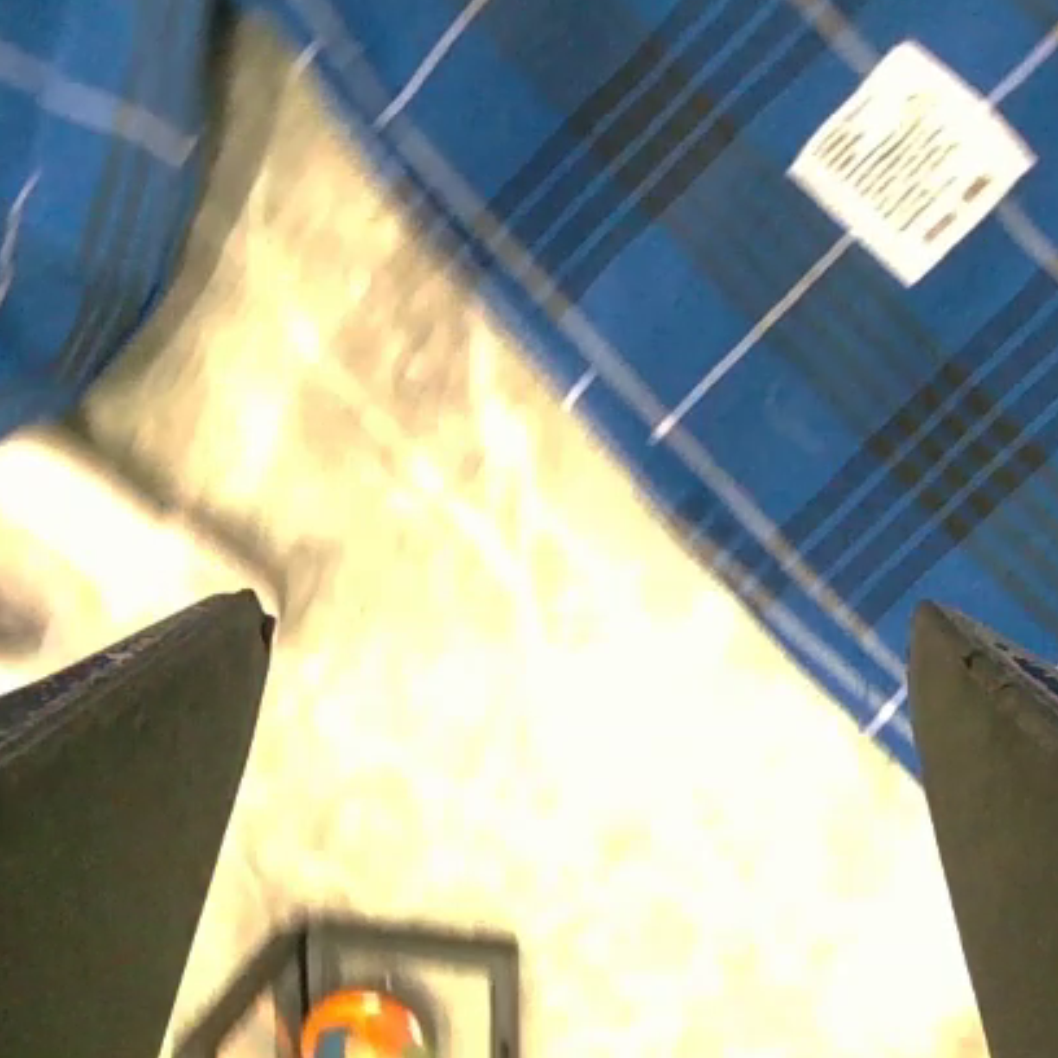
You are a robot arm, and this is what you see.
Question: Would the brooch be in the half of this photo touching the neighbouring image if the neighbour went on the left?
[A] no
[B] yes
Answer: B

Question: If this photo were flipped left-to-right, on which side would the brooch appear, right or left?
[A] right
[B] left
Answer: A

